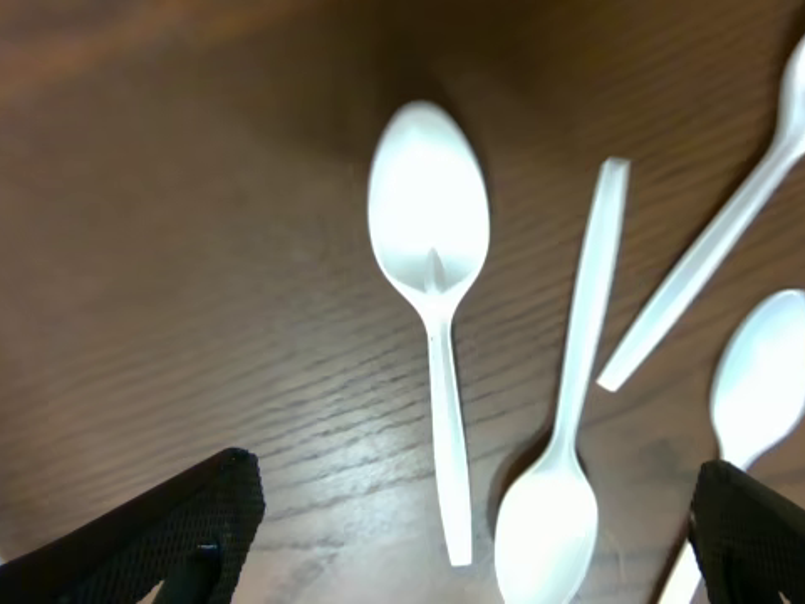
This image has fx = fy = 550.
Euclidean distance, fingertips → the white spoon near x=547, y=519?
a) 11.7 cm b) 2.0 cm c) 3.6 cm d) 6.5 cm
a
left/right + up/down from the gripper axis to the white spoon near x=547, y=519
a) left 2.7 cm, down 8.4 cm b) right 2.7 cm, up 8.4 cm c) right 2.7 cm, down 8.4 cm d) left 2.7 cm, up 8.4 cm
c
